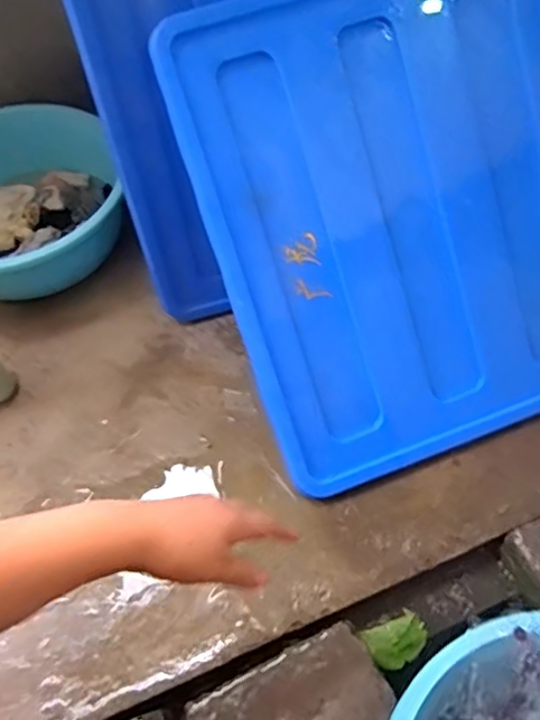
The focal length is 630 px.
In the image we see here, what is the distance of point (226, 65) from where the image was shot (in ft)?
2.394

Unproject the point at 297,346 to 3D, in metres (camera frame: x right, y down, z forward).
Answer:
(0.035, -0.017, 0.793)

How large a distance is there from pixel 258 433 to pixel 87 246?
0.370m

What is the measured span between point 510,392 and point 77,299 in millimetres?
668

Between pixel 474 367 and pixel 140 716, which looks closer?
pixel 140 716

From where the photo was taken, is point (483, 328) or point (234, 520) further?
point (483, 328)

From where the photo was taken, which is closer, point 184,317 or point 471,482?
point 471,482

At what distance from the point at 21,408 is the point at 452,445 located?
600mm

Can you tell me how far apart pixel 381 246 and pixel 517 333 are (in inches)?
8.92

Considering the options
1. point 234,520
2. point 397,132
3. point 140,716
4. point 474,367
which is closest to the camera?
point 234,520

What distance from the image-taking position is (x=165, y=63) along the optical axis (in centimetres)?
72.0

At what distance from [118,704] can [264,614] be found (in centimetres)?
18.4

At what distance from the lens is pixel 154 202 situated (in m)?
0.836

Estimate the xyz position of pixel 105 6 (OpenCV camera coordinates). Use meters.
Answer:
(-0.178, -0.385, 0.689)

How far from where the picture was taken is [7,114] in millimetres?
1049

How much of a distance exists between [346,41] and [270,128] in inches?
5.35

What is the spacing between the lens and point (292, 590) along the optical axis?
2.466 ft

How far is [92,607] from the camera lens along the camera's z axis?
752mm

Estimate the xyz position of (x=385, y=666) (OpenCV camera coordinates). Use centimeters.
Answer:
(13.7, 36.1, 74.3)

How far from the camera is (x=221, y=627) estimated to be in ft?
2.402

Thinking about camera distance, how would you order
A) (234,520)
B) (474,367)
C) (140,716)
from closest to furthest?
(234,520) < (140,716) < (474,367)

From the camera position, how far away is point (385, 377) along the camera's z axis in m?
0.818

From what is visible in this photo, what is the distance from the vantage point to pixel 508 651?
1.924 feet
